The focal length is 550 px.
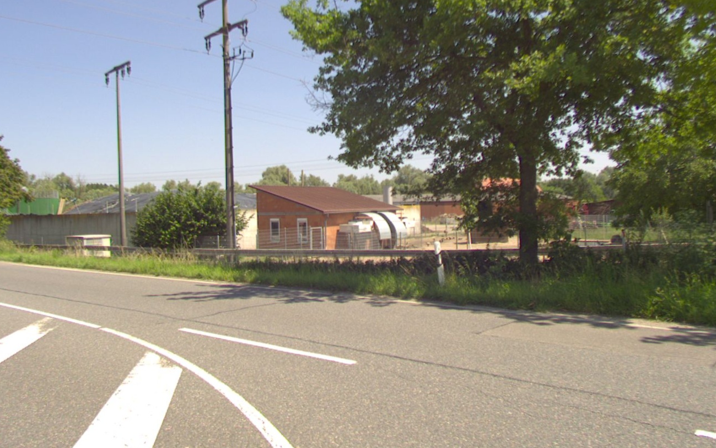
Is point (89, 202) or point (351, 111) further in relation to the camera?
point (89, 202)

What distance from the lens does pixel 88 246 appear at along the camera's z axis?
3867cm

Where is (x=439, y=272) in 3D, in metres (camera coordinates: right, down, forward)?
(1.58, 0.92, 11.04)

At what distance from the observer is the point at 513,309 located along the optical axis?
8.91 m

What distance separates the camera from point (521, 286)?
9546 mm

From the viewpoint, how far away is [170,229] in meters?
30.1

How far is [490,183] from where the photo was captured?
16097 mm

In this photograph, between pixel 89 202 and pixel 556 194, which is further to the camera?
pixel 89 202

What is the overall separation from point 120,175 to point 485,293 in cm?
3161

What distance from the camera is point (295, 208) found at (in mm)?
40242

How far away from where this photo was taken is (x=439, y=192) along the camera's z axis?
50.6ft

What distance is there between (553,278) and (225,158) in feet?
73.0

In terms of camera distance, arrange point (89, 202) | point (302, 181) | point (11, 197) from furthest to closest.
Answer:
point (89, 202) > point (302, 181) > point (11, 197)

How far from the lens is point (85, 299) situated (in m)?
10.7

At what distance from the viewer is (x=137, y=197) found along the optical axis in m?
53.6

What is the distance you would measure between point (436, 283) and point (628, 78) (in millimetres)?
6270

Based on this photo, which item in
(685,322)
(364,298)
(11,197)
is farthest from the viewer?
(11,197)

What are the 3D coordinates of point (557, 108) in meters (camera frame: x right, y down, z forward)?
(4.64, -2.60, 13.16)

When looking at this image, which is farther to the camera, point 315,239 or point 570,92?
point 315,239

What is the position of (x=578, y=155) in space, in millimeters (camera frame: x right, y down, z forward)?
(6676, -2029, 17241)

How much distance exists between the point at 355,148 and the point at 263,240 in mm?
27059

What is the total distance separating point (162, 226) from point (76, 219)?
2517cm

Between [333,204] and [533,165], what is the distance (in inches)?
1077
